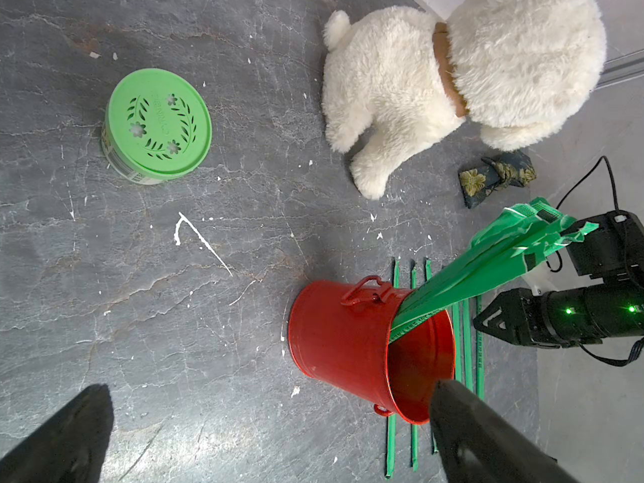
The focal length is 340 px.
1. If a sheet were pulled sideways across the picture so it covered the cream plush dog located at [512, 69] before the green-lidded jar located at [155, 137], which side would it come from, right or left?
Right
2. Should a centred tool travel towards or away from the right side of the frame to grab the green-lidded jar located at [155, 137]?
Away from
